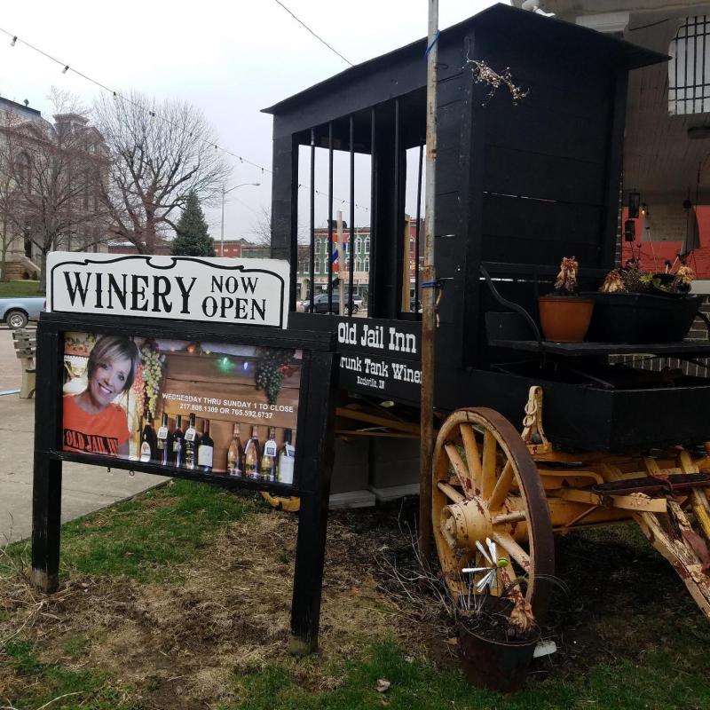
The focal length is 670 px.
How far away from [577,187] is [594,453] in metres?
1.55

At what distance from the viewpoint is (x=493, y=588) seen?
3.02 metres

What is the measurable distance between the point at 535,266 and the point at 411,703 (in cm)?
210

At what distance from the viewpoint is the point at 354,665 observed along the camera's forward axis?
299 cm

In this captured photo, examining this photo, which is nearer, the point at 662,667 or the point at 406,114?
the point at 662,667

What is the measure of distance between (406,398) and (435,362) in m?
0.38

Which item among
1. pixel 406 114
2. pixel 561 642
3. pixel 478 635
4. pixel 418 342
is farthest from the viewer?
pixel 406 114

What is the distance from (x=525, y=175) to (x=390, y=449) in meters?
2.81

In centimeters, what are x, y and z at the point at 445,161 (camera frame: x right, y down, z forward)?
(49, -105, 362)

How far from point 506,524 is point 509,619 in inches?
18.1

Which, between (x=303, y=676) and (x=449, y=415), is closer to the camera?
(x=303, y=676)

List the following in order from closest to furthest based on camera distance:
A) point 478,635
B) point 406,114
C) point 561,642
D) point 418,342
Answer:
point 478,635 < point 561,642 < point 418,342 < point 406,114

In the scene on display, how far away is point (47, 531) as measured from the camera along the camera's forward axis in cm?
353

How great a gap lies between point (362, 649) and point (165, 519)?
7.18ft

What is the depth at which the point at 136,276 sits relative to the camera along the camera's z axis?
3.31m

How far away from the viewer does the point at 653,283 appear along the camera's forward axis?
3215 mm

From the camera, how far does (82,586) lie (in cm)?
367

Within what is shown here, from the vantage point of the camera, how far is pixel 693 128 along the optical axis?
777 centimetres

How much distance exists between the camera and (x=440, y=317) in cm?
372

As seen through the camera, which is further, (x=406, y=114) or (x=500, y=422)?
(x=406, y=114)

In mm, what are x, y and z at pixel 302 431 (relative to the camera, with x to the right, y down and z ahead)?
(-238, 347, 3025)

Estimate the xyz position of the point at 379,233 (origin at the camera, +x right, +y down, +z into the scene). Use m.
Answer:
(0.20, -0.97, 5.39)

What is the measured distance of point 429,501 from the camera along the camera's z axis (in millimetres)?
3859
